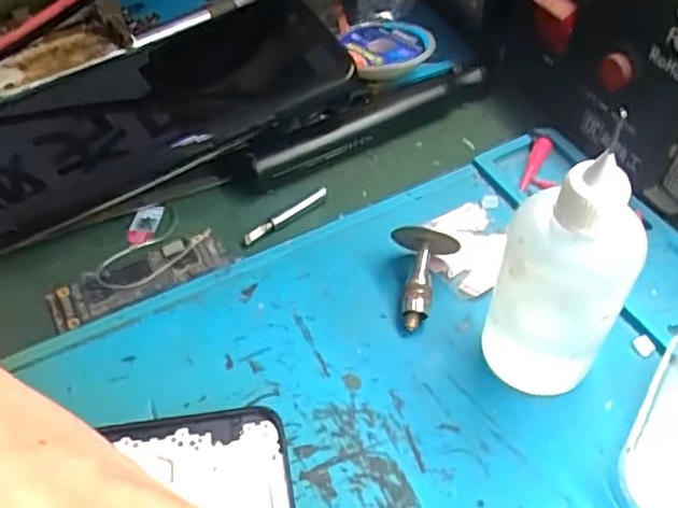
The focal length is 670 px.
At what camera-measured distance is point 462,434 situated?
201 mm

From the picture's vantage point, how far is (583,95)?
0.261 meters

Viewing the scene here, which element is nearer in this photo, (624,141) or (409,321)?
(409,321)

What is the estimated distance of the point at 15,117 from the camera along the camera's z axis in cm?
29.8

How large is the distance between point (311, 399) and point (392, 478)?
0.115 ft

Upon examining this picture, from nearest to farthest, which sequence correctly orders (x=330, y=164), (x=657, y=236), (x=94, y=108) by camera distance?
(x=657, y=236), (x=330, y=164), (x=94, y=108)

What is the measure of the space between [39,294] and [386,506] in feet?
0.477

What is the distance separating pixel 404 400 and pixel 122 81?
198 mm

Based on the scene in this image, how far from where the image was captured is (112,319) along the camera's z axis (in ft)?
0.753

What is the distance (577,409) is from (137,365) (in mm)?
141

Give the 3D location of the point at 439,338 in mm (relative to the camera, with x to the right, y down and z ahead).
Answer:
(33, 28, 221)

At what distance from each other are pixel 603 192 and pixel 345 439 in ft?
0.338

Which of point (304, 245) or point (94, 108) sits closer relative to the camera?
point (304, 245)

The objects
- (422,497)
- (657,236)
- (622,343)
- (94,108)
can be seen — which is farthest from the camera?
(94,108)

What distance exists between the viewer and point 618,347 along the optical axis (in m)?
0.218

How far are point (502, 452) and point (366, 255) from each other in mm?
84

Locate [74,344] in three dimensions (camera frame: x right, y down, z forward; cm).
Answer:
(-8.9, 3.1, 22.4)

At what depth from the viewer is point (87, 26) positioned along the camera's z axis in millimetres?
320

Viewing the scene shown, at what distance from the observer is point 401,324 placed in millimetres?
226

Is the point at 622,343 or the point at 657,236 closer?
the point at 622,343

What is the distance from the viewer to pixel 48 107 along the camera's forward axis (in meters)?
0.297

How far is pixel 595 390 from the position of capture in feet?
0.685

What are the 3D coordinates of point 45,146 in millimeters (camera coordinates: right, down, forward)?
(-132, -48, 299)
